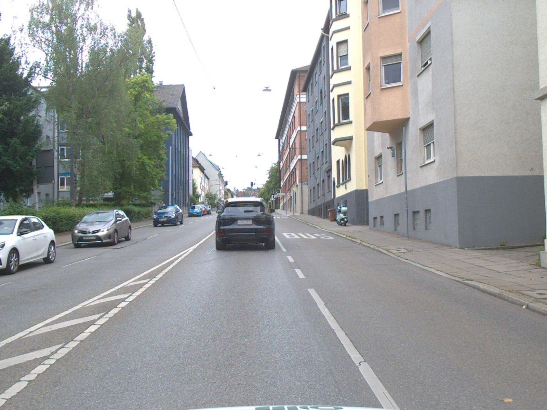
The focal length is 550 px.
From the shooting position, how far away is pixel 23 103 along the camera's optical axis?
25040mm

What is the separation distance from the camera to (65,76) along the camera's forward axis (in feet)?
128

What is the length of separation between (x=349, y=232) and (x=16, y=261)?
55.2 feet

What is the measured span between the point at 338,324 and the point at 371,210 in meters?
22.6

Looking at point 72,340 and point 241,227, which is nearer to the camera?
point 72,340

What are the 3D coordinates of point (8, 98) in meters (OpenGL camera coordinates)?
(-12.51, 4.81, -25.98)

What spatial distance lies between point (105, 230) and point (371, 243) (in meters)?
10.9

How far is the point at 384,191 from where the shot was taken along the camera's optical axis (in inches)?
1043

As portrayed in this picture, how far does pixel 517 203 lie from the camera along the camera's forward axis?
17.0m

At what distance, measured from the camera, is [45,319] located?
7910mm

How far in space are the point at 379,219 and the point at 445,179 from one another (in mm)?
9612

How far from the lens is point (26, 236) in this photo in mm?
15003

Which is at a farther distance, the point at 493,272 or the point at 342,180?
the point at 342,180

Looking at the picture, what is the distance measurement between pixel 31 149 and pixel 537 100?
22362 mm

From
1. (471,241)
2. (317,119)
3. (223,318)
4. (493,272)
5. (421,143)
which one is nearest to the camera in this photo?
(223,318)

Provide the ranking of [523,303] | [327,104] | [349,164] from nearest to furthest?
[523,303] → [349,164] → [327,104]

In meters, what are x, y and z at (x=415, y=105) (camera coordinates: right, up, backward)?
(5.47, 3.66, -21.24)

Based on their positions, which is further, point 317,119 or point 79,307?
point 317,119

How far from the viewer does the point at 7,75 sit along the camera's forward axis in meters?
25.3

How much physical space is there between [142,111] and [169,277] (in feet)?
132

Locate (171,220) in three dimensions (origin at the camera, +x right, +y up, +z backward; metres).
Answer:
(-7.65, -1.14, -41.27)

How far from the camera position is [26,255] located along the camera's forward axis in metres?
14.9

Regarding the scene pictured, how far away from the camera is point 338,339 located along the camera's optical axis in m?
6.57
